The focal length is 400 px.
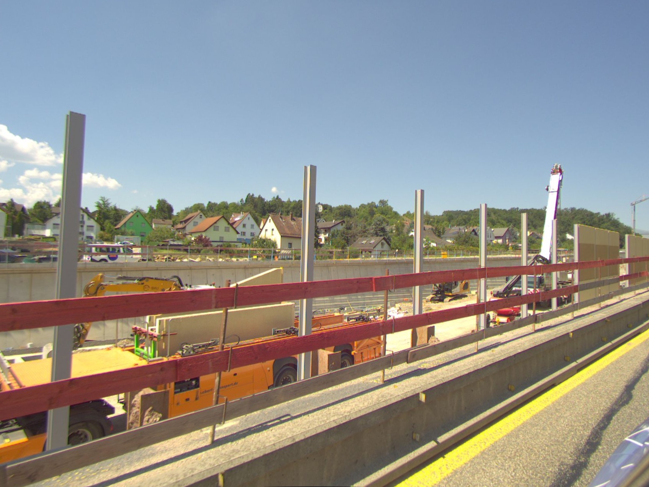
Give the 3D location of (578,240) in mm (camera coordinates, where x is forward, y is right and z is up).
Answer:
(27494, 17038, 214)

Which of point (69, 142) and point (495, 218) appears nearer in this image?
point (69, 142)

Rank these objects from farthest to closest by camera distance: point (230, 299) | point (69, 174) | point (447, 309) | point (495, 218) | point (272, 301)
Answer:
point (447, 309) > point (495, 218) > point (272, 301) > point (230, 299) > point (69, 174)

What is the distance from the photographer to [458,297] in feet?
160

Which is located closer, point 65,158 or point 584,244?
point 65,158

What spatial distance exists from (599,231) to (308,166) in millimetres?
30229

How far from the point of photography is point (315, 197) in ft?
31.7

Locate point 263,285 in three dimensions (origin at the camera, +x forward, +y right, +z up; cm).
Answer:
(1440, -220, -144)

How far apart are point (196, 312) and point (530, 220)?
55.0ft

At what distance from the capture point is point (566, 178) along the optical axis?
4333cm

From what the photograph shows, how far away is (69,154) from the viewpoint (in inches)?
235

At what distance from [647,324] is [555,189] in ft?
134

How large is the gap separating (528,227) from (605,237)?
686 inches

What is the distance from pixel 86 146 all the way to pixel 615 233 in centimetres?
4127

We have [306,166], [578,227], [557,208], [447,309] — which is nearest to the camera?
[306,166]

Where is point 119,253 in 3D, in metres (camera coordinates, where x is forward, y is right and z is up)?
(26.26, -13.55, -0.62)

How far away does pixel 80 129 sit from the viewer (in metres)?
6.06

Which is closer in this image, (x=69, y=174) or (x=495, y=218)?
(x=69, y=174)

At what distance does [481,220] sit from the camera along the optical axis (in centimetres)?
1666

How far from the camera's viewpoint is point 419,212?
13301 millimetres

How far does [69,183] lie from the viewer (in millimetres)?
5978

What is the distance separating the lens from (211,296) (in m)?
12.9

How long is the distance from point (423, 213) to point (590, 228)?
73.6 ft
